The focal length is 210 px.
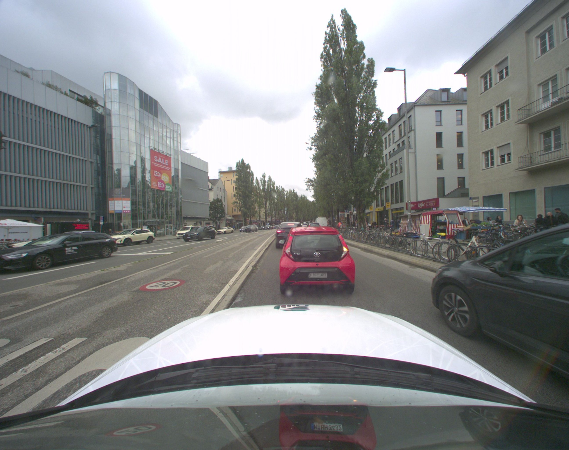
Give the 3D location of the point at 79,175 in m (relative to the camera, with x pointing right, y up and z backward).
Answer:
(-31.27, 7.12, -31.84)

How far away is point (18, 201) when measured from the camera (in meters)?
25.5

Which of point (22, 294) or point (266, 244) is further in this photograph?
point (266, 244)

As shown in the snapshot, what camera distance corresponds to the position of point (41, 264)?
28.3ft

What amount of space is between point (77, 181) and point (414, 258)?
4347cm

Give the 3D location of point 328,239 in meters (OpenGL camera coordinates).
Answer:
(3.73, -1.43, -19.63)

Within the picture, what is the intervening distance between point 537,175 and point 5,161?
176ft

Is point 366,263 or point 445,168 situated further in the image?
point 445,168

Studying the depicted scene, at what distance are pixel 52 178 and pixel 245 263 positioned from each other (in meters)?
37.4

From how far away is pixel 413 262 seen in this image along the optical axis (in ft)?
25.1

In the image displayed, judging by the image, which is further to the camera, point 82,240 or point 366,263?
point 82,240

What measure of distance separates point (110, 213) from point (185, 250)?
29.2m

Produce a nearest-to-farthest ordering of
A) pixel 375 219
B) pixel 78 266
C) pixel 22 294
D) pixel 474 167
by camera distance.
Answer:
1. pixel 22 294
2. pixel 78 266
3. pixel 474 167
4. pixel 375 219

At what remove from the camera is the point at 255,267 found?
7.42m

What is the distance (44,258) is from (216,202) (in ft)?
211

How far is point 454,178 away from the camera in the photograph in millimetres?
32697

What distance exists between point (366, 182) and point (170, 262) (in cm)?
2456

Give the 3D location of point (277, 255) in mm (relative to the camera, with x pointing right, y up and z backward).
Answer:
(-525, -1484, -10163)

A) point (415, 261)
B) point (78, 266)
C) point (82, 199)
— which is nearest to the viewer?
point (415, 261)

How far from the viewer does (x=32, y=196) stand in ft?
87.6

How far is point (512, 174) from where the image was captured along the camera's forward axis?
63.1ft

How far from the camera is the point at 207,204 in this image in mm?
62672

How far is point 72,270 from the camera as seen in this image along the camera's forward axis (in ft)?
27.2
